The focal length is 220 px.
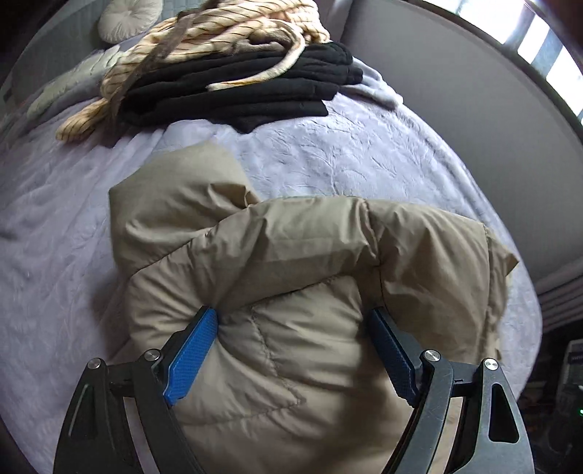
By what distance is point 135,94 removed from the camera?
0.220 meters

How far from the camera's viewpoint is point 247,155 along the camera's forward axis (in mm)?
262

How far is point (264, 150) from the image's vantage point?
27.0 cm

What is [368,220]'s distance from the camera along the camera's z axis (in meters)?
0.112

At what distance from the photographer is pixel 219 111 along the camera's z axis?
270 mm

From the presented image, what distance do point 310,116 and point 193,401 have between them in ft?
1.199

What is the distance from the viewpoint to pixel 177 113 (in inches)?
9.95

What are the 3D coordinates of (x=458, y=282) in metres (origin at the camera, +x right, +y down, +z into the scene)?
(0.089, 0.020, 0.097)

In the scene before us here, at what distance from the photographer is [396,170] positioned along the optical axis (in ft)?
0.916

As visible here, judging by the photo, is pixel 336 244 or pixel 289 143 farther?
pixel 289 143

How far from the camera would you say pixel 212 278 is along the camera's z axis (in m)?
0.109

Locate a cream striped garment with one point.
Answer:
(204, 32)

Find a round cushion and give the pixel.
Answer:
(127,16)

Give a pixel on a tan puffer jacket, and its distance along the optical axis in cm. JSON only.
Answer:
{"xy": [299, 263], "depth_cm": 10.6}

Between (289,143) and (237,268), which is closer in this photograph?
(237,268)

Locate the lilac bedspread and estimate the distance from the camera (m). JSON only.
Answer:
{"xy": [346, 145], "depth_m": 0.285}

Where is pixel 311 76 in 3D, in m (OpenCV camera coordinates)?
(0.026, -0.280, 0.289)

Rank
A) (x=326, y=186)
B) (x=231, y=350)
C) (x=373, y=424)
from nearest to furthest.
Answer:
1. (x=373, y=424)
2. (x=231, y=350)
3. (x=326, y=186)

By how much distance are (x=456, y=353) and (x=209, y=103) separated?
37.5cm

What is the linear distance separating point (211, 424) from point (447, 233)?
16.4cm

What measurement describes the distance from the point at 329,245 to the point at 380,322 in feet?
0.148
